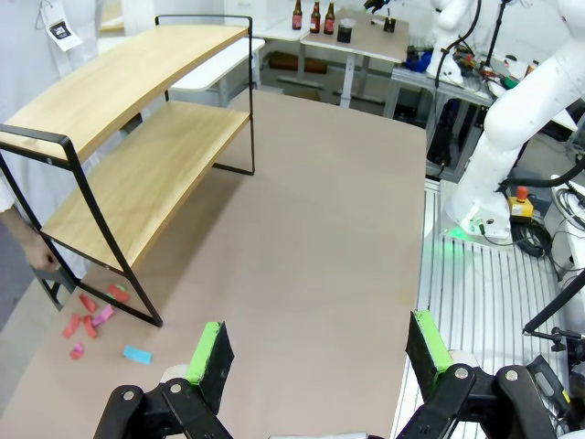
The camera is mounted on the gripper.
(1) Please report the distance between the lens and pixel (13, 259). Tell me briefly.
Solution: Roughly 1496 millimetres.
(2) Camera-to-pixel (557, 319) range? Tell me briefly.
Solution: Around 673 millimetres.
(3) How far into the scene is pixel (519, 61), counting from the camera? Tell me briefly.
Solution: Maybe 2410 millimetres.
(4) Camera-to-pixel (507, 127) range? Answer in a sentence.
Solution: That's 629 millimetres.
